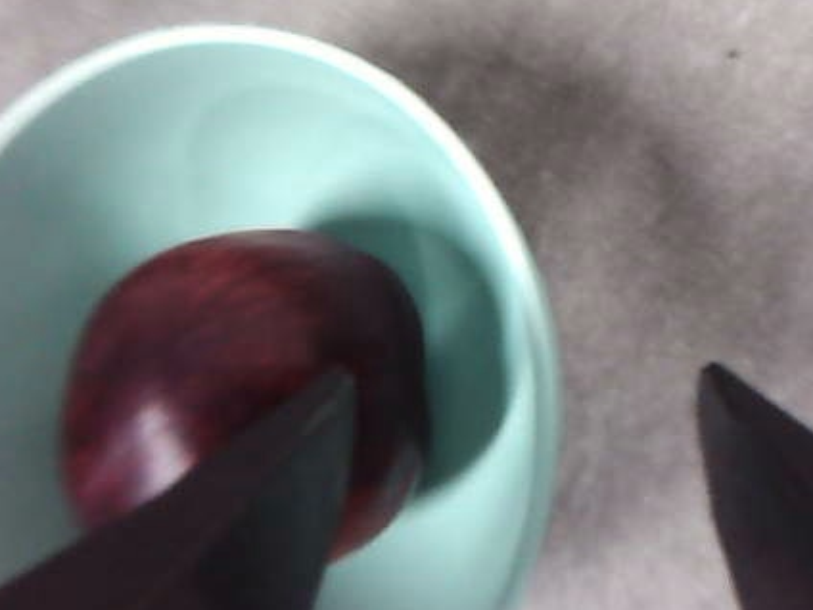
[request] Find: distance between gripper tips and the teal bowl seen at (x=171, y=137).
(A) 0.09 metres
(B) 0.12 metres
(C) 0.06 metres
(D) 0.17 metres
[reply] (A) 0.09 metres
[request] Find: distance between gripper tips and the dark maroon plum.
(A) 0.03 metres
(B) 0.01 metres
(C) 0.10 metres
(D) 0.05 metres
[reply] (D) 0.05 metres
